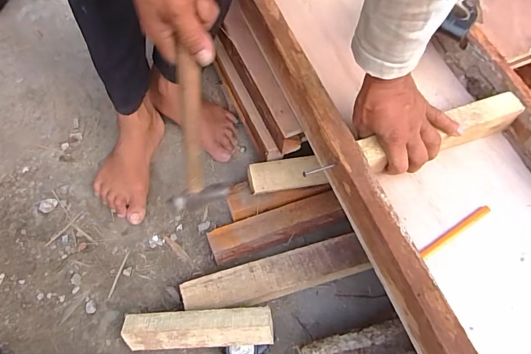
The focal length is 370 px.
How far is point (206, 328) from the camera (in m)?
0.551
